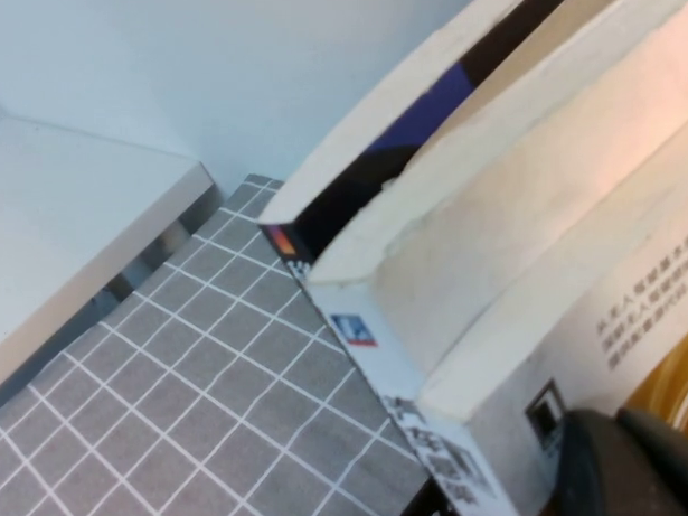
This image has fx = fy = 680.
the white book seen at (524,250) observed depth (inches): 4.6
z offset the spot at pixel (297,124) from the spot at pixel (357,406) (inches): 6.1
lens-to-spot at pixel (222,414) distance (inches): 18.8
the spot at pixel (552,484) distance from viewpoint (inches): 4.5
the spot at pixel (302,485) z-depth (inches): 16.2
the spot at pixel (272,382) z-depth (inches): 19.0
